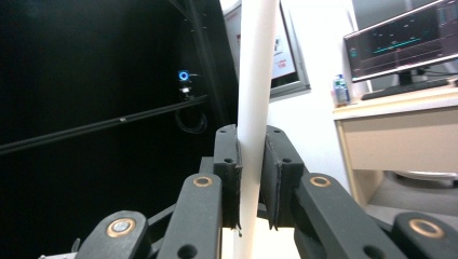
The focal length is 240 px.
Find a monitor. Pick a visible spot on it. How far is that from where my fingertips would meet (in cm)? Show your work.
Where the fingertips would meet: pixel (247, 142), depth ≈ 11.2 cm
Monitor: pixel (409, 42), depth ≈ 143.6 cm
Ahead = object depth − fingertip depth = 143.6 − 11.2 = 132.4 cm
Right of the fingertips ≈ 110.9 cm
Down from the fingertips ≈ -54.1 cm
Straight-line distance = √(ahead² + right² + down²) = √(132.4² + 110.9² + (-54.1)²) = 181.0 cm
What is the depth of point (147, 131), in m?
1.60
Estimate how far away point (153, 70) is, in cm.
165.6
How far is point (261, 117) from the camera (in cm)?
8.8
